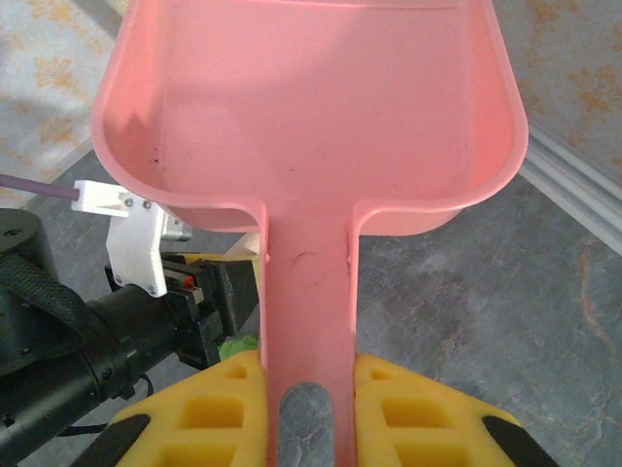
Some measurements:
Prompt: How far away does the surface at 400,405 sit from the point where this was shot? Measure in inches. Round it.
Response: approx. 3 in

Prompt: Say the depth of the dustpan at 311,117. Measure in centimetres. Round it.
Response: approx. 14 cm

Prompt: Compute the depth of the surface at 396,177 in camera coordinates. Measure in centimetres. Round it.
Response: approx. 14 cm

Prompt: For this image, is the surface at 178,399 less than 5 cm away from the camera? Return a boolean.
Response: false

